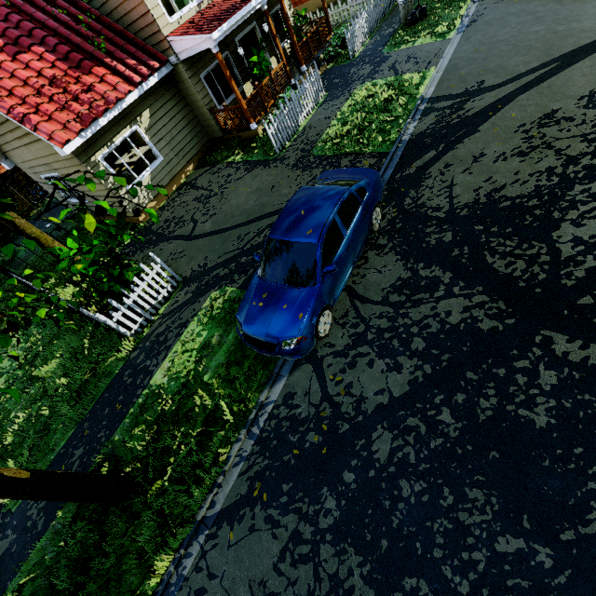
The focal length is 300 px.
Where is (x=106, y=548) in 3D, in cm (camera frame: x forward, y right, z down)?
(475, -305, 398)

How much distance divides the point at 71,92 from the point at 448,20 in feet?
46.4

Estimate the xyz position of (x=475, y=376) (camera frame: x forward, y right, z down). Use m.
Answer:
(4.30, 2.56, 1.14)

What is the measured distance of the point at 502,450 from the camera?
146 inches

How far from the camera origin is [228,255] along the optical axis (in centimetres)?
830

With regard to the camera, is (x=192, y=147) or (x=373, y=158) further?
(x=192, y=147)

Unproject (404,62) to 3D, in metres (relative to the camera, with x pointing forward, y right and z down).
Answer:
(11.20, 4.01, -8.83)

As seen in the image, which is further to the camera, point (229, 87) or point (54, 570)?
point (229, 87)

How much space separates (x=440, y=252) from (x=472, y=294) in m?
1.11

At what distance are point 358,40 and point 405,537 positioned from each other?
1787 centimetres

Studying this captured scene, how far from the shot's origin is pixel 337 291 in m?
5.75

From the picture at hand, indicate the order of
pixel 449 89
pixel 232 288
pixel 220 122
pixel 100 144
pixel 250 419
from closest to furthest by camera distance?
1. pixel 250 419
2. pixel 232 288
3. pixel 449 89
4. pixel 100 144
5. pixel 220 122

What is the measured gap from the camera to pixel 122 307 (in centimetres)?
727

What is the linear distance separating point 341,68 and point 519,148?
10094 millimetres

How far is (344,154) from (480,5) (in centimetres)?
962

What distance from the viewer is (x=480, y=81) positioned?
8.65 metres

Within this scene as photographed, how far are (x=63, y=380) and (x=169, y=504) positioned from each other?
504 cm

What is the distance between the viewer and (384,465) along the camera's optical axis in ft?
13.5

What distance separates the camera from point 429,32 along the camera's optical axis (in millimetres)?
11945

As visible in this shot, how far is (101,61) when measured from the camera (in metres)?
10.1

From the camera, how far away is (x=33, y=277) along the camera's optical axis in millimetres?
12812

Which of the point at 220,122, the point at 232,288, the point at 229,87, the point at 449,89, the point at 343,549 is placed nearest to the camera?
the point at 343,549

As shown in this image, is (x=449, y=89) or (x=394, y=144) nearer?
(x=394, y=144)
